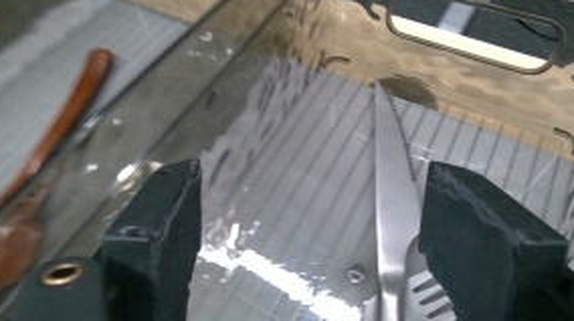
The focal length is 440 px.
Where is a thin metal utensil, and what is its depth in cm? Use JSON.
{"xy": [399, 200], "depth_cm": 21.8}
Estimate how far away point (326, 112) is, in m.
0.254
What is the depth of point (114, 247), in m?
0.070
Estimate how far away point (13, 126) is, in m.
0.265
